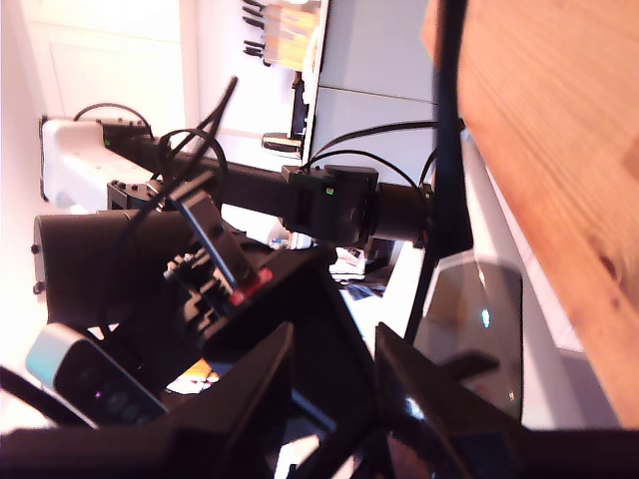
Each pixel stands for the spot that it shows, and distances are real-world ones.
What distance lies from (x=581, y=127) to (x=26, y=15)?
8.702 ft

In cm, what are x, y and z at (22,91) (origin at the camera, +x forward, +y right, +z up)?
(229.5, -154.2, 76.5)

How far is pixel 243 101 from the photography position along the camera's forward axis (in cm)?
262.3

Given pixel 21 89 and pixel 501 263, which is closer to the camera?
pixel 501 263

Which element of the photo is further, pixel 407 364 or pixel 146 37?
pixel 146 37

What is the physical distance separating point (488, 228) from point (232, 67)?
2.42 m

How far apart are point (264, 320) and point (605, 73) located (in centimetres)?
24.5

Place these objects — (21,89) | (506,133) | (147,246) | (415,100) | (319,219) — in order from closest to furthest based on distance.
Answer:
(147,246)
(506,133)
(319,219)
(415,100)
(21,89)

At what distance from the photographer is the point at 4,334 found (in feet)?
7.97

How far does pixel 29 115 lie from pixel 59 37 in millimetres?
450

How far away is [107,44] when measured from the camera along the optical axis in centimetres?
222.4

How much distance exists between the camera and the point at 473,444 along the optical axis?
0.07 m

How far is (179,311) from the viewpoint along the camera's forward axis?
22.8 cm

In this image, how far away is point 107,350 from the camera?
215 millimetres

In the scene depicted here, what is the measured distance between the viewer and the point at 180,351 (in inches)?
8.98

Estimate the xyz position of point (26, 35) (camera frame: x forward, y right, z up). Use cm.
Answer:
(220.0, -146.5, 101.0)

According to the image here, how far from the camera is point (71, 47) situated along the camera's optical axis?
7.323ft

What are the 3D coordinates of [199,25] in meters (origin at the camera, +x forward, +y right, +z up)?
(2.399, -0.671, 1.144)

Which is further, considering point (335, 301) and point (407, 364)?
point (335, 301)

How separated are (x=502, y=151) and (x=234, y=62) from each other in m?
2.39

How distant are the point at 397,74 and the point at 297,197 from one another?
1703 millimetres

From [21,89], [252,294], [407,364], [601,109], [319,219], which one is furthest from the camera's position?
[21,89]

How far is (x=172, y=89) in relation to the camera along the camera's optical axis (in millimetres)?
2352
